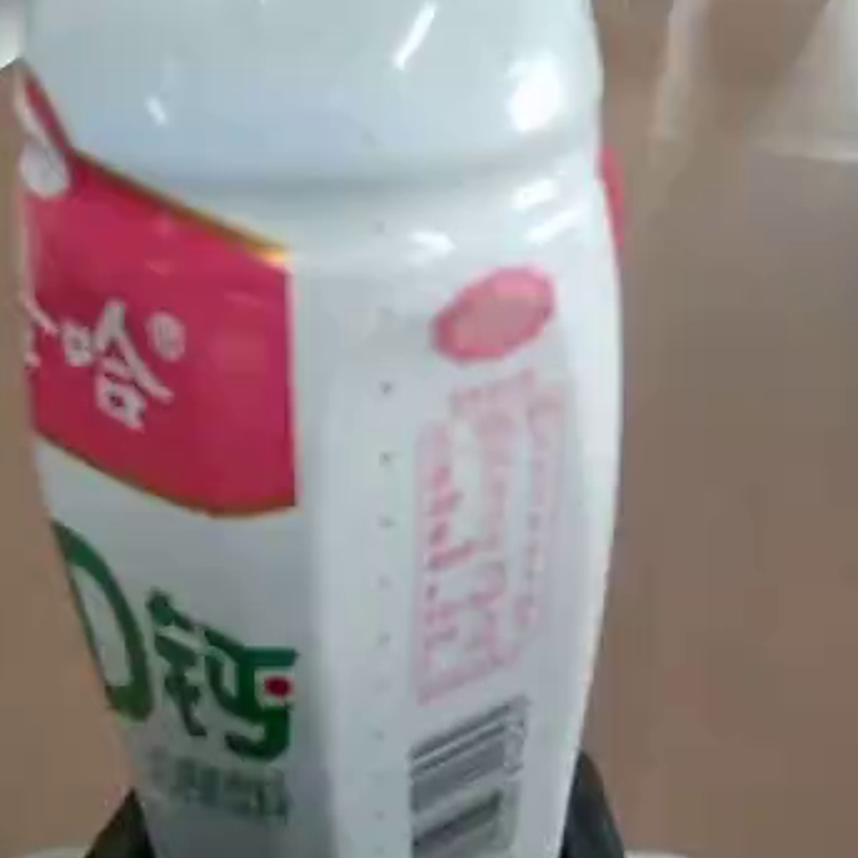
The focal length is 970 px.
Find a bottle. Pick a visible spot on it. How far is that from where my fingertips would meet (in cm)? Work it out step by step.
Where the fingertips would meet: pixel (377, 794), depth ≈ 15.6 cm
Bottle: pixel (320, 280), depth ≈ 6.6 cm
Forward = object depth - fingertip depth = 6.6 - 15.6 = -9.0 cm
Right of the fingertips ≈ 0.1 cm
Down from the fingertips ≈ -6.4 cm
Distance = sqrt(forward^2 + right^2 + down^2) = sqrt((-9.0)^2 + 0.1^2 + (-6.4)^2) = 11.0 cm
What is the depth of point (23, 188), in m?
0.072
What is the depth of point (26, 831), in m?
0.199
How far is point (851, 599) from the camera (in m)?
0.255
